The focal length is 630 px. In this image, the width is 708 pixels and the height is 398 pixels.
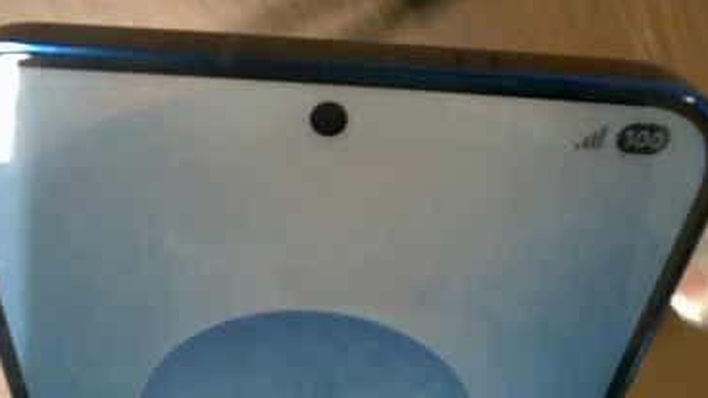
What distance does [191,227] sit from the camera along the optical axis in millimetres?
62

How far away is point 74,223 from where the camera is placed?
61 millimetres

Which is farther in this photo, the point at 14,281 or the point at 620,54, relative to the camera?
the point at 620,54

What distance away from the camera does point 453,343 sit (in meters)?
0.07

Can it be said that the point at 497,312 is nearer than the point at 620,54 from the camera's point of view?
Yes

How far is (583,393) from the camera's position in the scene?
7.3cm

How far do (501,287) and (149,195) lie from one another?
3.7 cm

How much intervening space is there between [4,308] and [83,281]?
1.0 cm

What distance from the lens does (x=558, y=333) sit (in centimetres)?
6.9

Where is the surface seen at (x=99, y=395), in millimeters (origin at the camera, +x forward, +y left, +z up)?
(72, 31, -24)

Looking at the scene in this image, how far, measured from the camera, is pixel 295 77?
2.17 inches

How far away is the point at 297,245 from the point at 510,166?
0.86 inches

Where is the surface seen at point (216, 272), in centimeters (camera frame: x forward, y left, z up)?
(6.4, 1.4, -0.8)

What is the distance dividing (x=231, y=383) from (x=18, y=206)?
0.03m

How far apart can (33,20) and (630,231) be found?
134 millimetres

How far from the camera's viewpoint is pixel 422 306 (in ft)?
0.22

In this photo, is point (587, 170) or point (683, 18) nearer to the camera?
point (587, 170)

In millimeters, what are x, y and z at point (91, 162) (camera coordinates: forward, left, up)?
(58, 25, 3)

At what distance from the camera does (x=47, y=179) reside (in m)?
0.06

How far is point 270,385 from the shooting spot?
0.07 m
